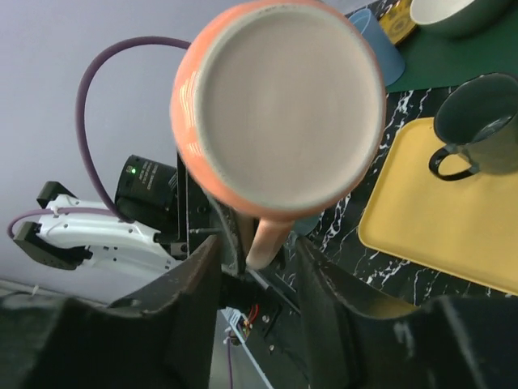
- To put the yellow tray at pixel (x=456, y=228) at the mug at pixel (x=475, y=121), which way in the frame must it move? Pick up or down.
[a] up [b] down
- a
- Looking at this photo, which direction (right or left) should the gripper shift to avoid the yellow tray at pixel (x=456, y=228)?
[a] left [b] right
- a
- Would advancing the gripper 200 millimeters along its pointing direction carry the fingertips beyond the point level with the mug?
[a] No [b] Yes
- a
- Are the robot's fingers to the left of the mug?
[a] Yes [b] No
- a
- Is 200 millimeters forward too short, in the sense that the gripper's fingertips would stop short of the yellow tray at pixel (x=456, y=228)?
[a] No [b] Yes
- a
